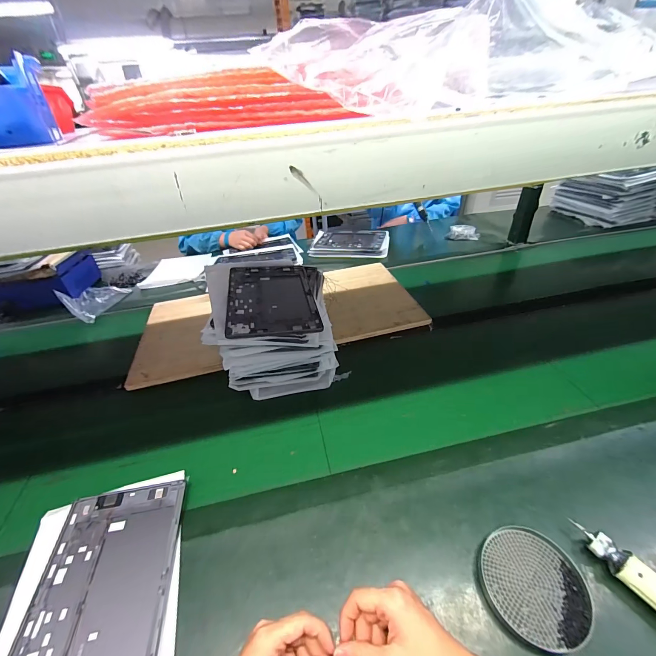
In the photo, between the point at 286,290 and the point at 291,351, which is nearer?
the point at 291,351

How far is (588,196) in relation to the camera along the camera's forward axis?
1125 mm

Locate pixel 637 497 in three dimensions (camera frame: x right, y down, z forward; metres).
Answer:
(0.442, 0.242, 0.440)

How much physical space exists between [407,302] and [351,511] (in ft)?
1.736

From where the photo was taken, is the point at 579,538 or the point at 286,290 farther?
the point at 286,290

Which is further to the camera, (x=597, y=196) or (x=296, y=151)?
(x=597, y=196)

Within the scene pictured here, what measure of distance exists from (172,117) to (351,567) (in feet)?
1.764

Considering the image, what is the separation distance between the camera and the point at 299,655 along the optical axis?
32.7 centimetres

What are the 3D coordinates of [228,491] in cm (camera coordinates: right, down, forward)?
(-15.4, 25.3, 47.8)

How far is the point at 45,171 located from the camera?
19.9cm

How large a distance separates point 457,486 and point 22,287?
126.2 cm

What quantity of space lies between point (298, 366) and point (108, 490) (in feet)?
1.179

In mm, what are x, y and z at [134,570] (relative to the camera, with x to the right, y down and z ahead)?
(-248, 311, 396)

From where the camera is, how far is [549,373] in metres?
0.631

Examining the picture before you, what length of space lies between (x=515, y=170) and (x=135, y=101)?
0.345 m

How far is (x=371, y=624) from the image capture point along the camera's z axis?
1.085 feet

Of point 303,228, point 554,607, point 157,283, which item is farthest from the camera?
point 303,228

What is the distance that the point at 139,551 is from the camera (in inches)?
16.16

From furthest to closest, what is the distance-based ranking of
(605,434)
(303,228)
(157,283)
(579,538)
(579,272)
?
(303,228) > (579,272) > (157,283) > (605,434) > (579,538)

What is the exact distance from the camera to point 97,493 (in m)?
0.483

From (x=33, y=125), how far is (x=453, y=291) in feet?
4.226

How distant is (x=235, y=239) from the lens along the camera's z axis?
1.238 metres

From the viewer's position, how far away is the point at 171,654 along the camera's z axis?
0.342 meters
